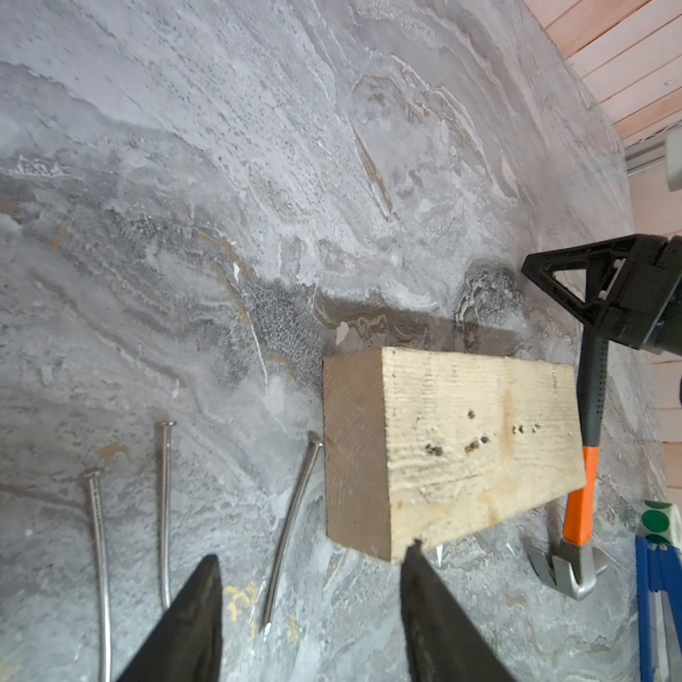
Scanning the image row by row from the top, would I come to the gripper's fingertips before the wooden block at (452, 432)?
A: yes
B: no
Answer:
B
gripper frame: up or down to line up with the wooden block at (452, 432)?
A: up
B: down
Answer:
B
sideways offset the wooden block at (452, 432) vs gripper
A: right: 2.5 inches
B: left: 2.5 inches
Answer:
A
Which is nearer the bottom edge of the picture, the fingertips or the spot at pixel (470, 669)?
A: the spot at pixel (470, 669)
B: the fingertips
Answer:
A
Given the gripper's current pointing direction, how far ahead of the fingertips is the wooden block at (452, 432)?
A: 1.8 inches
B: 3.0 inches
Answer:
B
